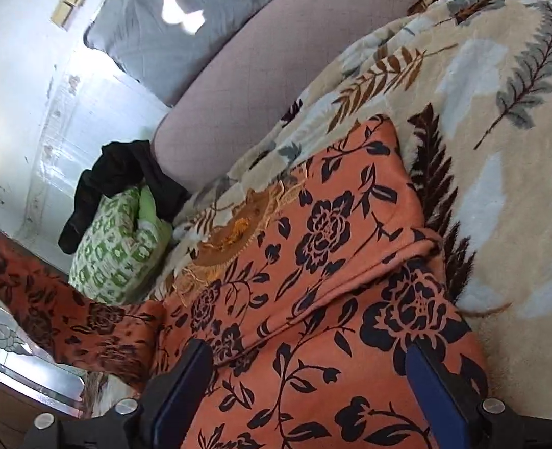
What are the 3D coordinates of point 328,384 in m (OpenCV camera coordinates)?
(0.033, 0.102, 0.181)

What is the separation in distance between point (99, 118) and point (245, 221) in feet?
2.478

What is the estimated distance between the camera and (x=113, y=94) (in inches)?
31.31

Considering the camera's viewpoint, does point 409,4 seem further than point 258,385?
Yes

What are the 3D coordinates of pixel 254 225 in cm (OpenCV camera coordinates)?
(-2.6, 0.1, 39.1)

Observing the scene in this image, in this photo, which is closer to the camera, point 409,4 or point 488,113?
point 488,113

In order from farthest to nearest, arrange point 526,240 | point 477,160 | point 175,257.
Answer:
1. point 175,257
2. point 477,160
3. point 526,240

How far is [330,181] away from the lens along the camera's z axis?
0.945ft

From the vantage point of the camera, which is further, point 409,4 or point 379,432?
point 409,4

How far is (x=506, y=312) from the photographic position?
12.3 centimetres

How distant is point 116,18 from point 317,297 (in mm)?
783

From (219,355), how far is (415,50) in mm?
431

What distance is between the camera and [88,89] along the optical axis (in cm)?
77.2

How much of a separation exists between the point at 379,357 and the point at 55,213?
4.513 ft

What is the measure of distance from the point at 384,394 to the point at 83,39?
0.973 meters

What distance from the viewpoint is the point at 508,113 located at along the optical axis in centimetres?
18.5

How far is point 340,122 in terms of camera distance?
399 millimetres

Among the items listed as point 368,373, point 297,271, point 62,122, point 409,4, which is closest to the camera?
point 368,373

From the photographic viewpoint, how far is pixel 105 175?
2.283ft

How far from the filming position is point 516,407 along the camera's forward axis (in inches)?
3.63

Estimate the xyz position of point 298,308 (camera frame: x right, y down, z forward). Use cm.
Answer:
(1.6, 6.1, 22.2)

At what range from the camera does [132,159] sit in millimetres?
683

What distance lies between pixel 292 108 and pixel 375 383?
18.23 inches
